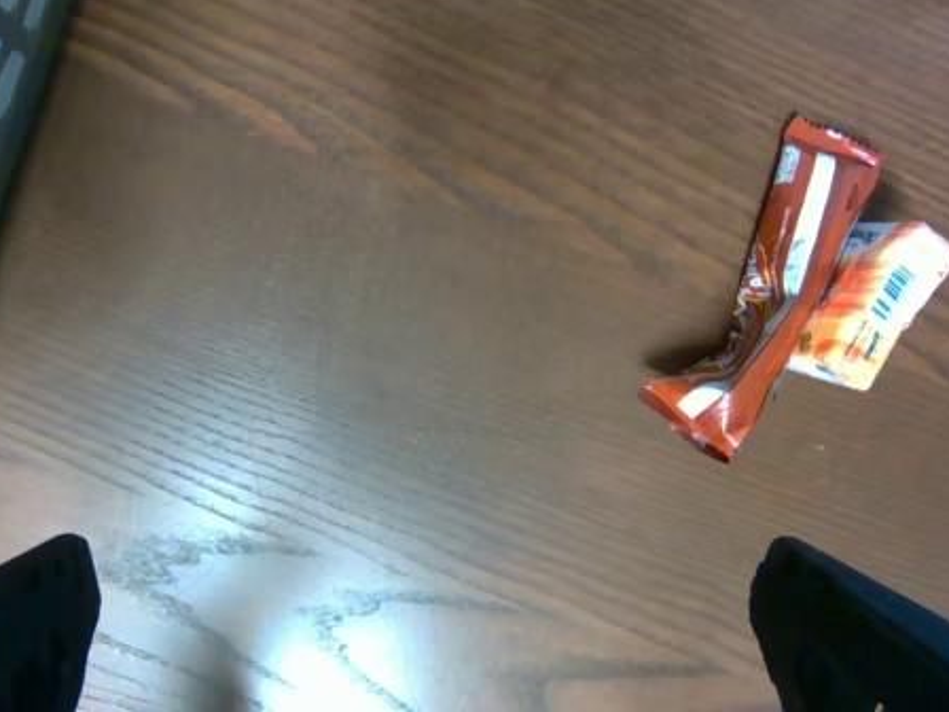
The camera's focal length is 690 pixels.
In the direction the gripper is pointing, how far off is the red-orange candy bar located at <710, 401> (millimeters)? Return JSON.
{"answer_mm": 196}

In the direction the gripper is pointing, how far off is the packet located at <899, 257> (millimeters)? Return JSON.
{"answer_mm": 210}

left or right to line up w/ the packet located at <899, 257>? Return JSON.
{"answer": "right"}

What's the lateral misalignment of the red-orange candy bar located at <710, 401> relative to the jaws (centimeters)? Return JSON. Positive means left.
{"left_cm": -13.2}

